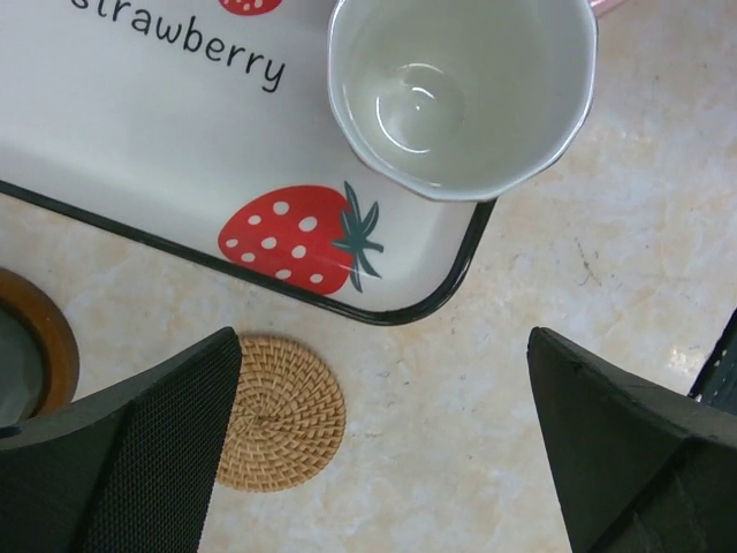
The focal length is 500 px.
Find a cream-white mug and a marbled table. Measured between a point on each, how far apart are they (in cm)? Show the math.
Cream-white mug: pixel (463, 92), depth: about 25.4 cm
Marbled table: pixel (636, 173), depth: about 27.4 cm
Gap in the image plane: about 10.6 cm
Depth gap = 27.4 - 25.4 = 2.0 cm
Straight-line distance = sqrt(gap in the image plane^2 + depth gap^2) = sqrt(10.6^2 + 2.0^2) = 10.8 cm
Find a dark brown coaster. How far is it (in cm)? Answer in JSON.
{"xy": [48, 328], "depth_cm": 26.7}
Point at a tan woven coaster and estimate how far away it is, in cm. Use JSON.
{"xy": [285, 413], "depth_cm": 28.7}
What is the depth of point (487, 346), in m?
0.29
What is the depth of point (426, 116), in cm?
25.9
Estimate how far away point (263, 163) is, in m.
0.26
